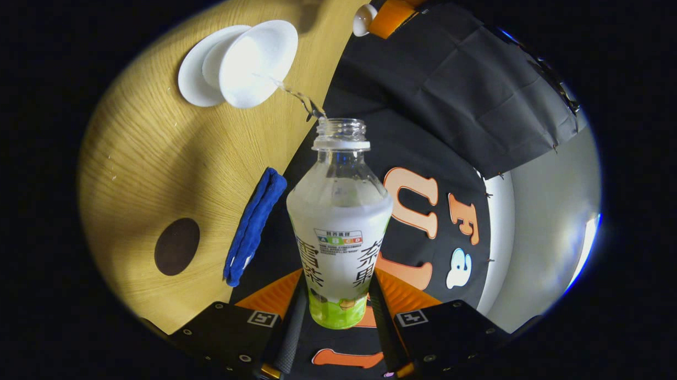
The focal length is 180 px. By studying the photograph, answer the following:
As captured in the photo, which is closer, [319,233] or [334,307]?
[319,233]

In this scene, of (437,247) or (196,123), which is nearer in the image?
(196,123)

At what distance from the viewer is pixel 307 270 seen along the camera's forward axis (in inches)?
3.67

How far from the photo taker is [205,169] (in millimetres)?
171

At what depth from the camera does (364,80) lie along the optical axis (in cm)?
71.5

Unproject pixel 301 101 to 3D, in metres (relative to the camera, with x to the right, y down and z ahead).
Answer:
(-0.097, -0.263, 0.403)

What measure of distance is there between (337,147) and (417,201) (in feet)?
2.19

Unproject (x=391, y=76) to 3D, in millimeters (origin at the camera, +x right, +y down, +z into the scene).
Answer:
(259, -627, 658)

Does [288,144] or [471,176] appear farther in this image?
[471,176]

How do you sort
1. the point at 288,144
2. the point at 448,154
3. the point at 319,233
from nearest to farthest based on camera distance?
the point at 319,233 < the point at 288,144 < the point at 448,154

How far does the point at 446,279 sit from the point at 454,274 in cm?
6.7

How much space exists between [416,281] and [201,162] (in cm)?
70.5

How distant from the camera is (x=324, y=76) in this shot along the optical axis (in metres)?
0.46

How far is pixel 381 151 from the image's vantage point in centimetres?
68.9

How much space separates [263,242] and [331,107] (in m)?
0.67

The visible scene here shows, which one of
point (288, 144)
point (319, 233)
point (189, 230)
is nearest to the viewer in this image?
point (319, 233)

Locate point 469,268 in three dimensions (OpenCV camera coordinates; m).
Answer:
(0.688, 0.465, 0.644)

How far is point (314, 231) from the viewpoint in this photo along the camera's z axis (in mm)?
71

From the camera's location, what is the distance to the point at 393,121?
798 millimetres

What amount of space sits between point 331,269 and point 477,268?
42.70 inches

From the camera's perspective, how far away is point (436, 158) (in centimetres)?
81.1

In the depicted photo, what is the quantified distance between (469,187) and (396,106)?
2.269 ft

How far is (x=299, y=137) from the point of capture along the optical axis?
0.58m
